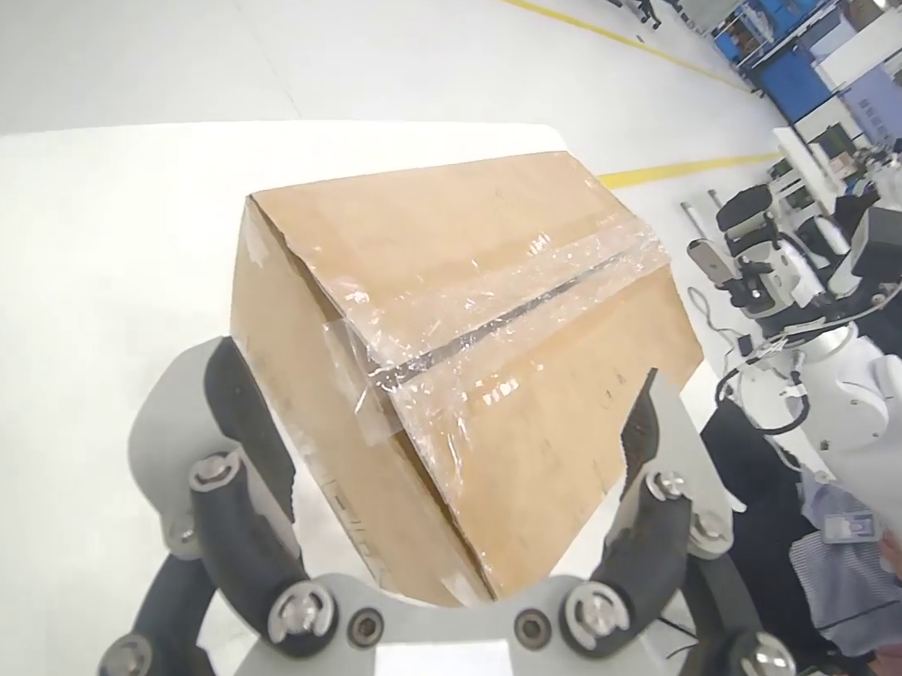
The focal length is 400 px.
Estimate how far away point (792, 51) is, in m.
5.128
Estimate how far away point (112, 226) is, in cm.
30.1
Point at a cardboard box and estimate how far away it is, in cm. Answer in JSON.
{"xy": [457, 337], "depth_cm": 20.0}
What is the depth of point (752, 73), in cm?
549.7
